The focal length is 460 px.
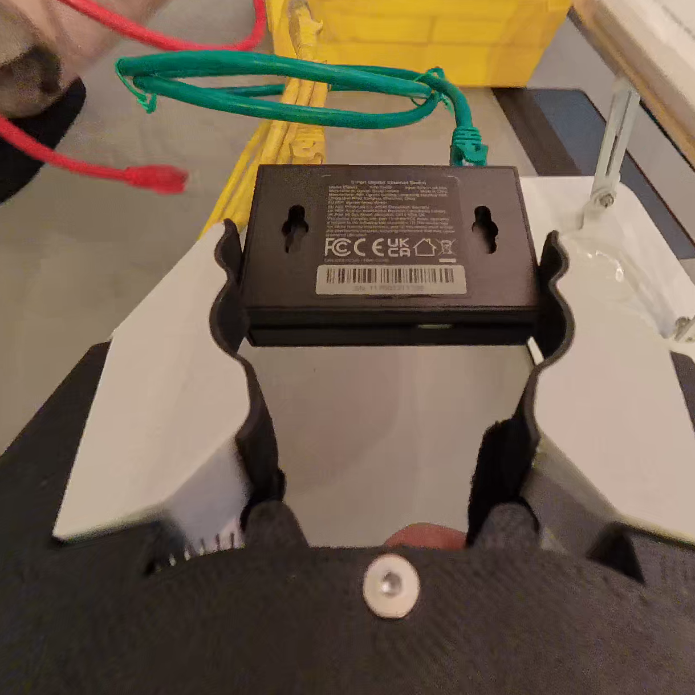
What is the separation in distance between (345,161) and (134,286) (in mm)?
203

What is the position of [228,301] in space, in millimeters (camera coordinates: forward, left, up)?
(102, 25, 11)

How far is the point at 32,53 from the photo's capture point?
27.8cm

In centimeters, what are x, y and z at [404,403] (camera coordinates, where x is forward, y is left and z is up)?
(30.4, -3.8, -3.4)

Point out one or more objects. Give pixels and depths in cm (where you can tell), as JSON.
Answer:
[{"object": "yellow bin", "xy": [434, 8], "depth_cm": 37.2}, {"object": "black switch", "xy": [386, 244], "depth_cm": 12.5}, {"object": "green cord", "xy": [280, 90]}]

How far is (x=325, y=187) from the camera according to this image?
0.132 metres

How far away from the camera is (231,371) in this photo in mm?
85

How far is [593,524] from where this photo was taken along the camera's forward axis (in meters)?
0.065

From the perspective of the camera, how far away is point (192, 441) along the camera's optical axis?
2.94 inches

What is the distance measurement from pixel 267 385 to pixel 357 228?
0.194 meters

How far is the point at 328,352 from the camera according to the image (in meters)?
0.317

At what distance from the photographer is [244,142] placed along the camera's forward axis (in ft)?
1.304

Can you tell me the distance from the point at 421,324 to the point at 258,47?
49.1 centimetres

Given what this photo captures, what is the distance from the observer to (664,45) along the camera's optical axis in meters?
0.204

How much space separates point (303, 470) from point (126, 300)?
6.51 inches
